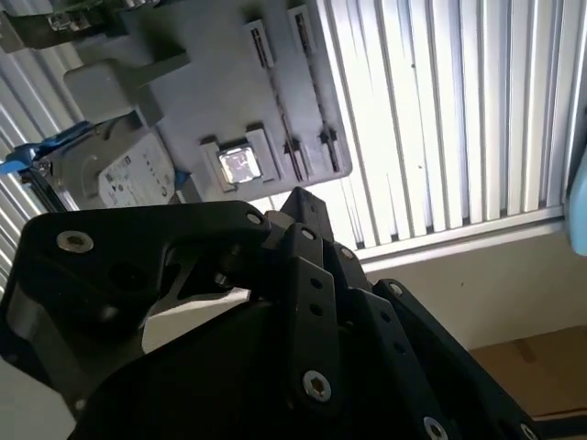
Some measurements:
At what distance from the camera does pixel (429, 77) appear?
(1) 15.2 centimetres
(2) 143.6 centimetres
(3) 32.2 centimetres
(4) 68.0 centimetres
3
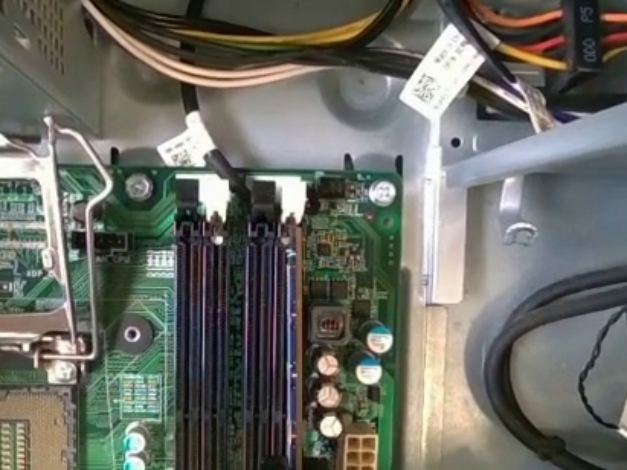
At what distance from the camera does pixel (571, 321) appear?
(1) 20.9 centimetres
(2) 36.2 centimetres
1
